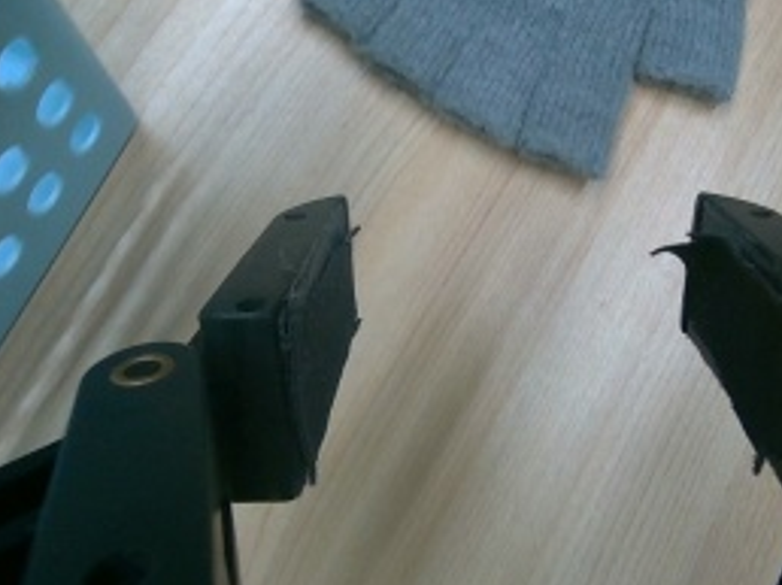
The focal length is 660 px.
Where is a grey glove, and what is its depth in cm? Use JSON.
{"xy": [550, 10], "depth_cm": 18.6}
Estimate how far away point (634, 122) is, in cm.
18.5
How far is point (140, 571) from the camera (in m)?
0.05
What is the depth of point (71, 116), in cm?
13.1
